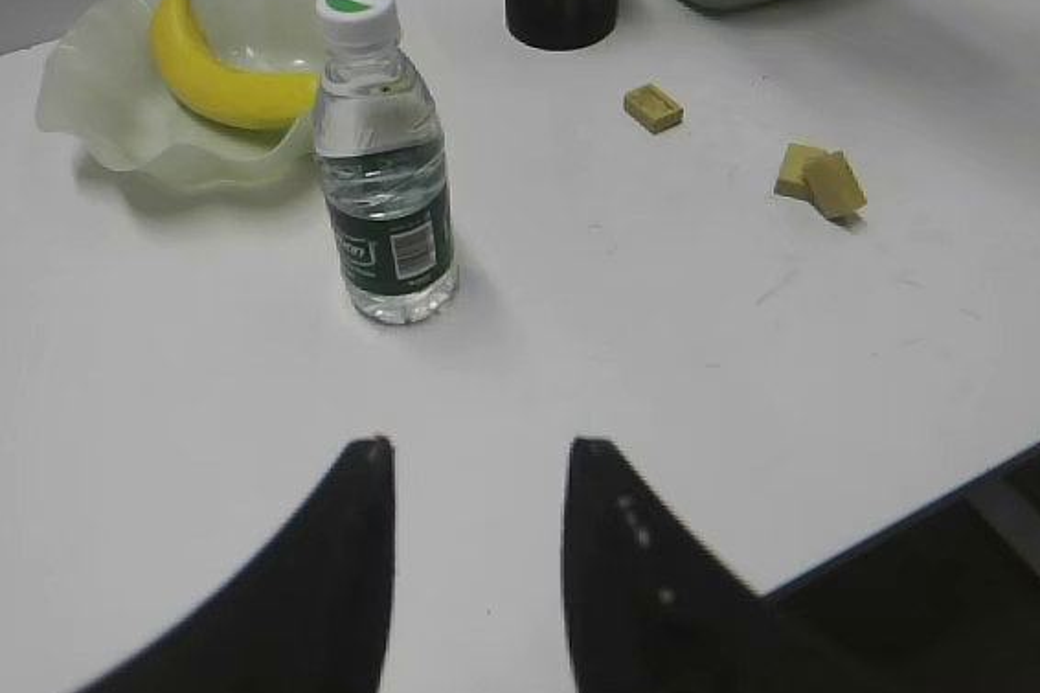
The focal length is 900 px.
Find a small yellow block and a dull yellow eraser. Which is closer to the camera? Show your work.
Small yellow block: at (645, 102), depth: about 54.9 cm
Dull yellow eraser: at (789, 184), depth: about 49.5 cm
Compare the depths: 49.5 < 54.9
Closer: dull yellow eraser
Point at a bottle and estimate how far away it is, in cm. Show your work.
Position in the image: (375, 120)
Edges: (319, 163), (443, 138)
Size in pixels = sqrt((443 - 319)^2 + (163 - 138)^2) = 126 px
Actual size: about 5.5 cm
Distance from the camera = focal length * actual size / size in pixels = 900 * 5.5 / 126 = 39.3 cm
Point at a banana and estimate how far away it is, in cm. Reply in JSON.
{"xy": [245, 100], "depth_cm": 53.7}
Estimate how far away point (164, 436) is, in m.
0.420
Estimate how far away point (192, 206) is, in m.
0.529
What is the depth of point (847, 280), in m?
0.455
